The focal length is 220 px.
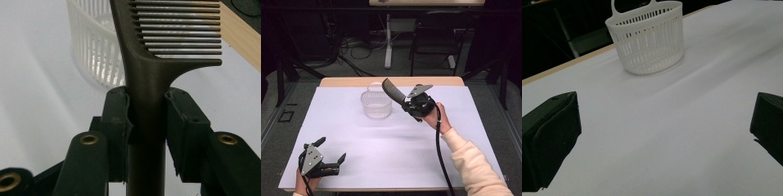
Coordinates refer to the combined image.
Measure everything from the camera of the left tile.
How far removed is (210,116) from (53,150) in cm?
17.8

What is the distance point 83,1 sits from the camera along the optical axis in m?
0.263

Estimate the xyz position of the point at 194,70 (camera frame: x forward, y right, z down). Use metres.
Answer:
(0.290, 0.084, -0.036)

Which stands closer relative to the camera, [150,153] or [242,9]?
[150,153]

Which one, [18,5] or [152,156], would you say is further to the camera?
[18,5]

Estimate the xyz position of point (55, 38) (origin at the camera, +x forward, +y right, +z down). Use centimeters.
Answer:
(28.5, -9.8, -7.8)

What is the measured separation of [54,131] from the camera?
0.739ft

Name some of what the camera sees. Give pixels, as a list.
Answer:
- dark plastic comb (166, 26)

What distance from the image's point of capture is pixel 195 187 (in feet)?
0.718

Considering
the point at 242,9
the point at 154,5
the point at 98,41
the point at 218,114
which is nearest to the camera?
the point at 154,5

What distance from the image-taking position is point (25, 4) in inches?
12.04

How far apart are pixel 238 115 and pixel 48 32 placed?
26.2 centimetres

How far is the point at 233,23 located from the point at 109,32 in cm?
29.7

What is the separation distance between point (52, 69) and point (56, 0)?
126 millimetres

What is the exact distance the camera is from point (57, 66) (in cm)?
26.4

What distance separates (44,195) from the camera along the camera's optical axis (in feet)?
0.209

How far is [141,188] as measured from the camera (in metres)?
0.092

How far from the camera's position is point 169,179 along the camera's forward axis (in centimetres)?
21.9
